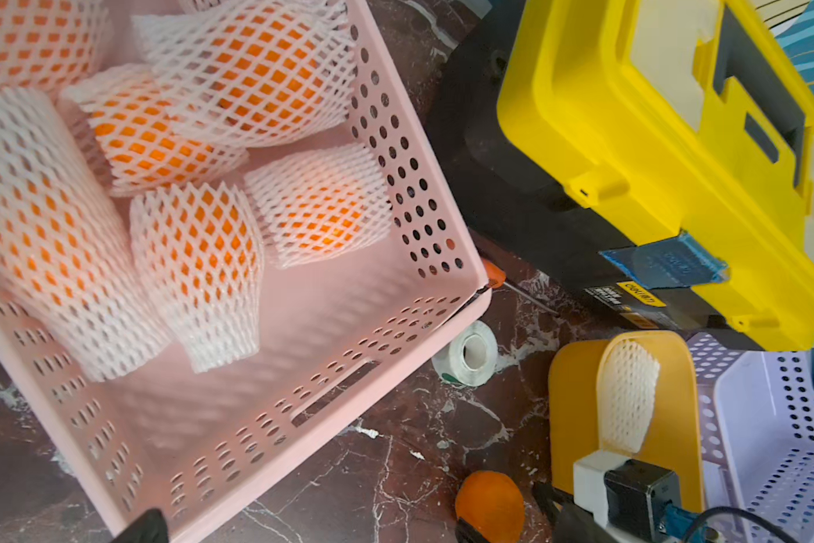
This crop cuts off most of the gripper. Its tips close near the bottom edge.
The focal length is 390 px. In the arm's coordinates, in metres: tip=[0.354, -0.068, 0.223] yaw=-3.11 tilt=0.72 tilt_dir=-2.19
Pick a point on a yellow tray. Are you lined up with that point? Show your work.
Yellow tray: pixel (570, 389)
Where the gripper would land if it went straight down: (225, 403)
Offset right in the picture ≈ 0.314 m
Offset up in the picture ≈ -0.005 m (measured parallel to the ground, though from here the point appears above the landing spot)
Picture right, in the arm's axes = (cos(yaw), sin(yaw)) = (cos(-3.11), sin(-3.11)) = (-1.000, -0.032)
Picture up, in the arm's axes = (-sin(yaw), cos(yaw)) = (0.032, -1.000)
Move = offset right · picture right + offset up · picture up = 0.314 · (-1.000, -0.032) + (-0.005) · (0.032, -1.000) = (-0.314, -0.005) m
Goal = tip + move = (0.354, -0.068) + (-0.314, -0.005) = (0.040, -0.073) m
Length of the move = √((-0.314)² + (-0.005)²) = 0.314 m
Lined up (within 0.02 m)? 0.314 ≥ 0.02, so no
